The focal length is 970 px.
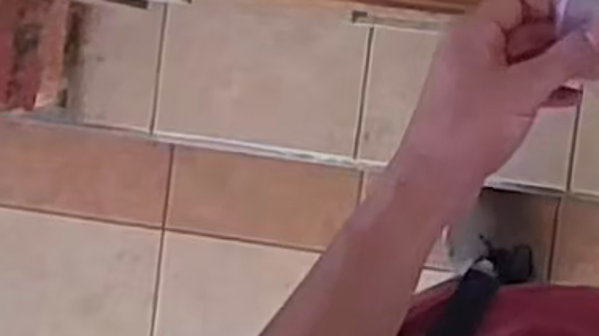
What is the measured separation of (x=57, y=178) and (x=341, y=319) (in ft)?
3.69

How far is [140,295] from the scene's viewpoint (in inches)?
61.62

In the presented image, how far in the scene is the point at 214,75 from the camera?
1391mm

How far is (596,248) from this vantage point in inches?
54.44

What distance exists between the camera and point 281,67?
1.37m

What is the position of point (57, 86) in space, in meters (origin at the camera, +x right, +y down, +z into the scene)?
(-0.336, -0.116, 1.417)

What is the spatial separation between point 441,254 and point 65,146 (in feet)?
1.97

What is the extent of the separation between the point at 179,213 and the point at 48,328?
0.968 ft

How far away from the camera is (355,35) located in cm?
132.0

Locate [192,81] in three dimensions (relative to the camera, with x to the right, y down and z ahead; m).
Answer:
(-0.148, -0.123, 1.398)

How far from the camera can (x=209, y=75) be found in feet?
4.56

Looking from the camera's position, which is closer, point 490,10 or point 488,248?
point 490,10

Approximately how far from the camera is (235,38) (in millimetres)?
1378

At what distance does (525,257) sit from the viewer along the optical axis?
1.34m

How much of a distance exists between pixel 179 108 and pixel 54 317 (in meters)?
0.44

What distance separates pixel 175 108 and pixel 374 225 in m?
0.93

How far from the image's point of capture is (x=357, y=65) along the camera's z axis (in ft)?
4.37

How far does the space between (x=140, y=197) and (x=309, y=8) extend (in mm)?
418

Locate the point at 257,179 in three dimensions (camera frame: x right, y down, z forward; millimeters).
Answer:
(-63, 18, 1534)

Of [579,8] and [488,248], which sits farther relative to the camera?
[488,248]
